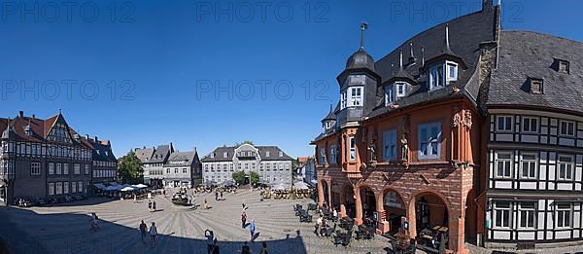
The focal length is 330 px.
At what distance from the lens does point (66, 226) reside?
26734mm

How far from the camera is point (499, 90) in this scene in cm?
1623

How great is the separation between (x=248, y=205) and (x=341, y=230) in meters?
19.4

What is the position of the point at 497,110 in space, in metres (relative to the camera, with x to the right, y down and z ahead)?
(9.92, -0.79, 16.02)

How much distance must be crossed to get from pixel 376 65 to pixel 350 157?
12.6 m

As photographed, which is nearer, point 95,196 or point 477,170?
point 477,170

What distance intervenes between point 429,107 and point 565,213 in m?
9.10

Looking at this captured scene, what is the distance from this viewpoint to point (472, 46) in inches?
738

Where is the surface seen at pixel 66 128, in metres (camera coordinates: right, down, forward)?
(-36.01, 0.31, 53.34)

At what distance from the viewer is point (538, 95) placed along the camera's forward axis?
1617 cm

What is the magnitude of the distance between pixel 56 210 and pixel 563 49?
48.9 metres

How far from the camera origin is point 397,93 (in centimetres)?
1942

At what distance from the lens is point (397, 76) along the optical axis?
1934cm

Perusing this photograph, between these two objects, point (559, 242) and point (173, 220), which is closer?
point (559, 242)

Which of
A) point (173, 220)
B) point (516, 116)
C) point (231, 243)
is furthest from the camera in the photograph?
point (173, 220)

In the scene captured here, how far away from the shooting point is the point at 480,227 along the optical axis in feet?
54.7

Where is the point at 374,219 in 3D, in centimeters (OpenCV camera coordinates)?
(536, 596, 2152)

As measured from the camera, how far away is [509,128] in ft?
53.8

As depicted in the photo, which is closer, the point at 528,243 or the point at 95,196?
the point at 528,243

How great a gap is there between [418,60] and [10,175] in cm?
4911

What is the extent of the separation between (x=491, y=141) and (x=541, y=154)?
271cm

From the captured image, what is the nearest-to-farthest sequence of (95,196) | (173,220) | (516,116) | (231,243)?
(516,116)
(231,243)
(173,220)
(95,196)

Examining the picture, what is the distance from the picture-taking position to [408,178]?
693 inches
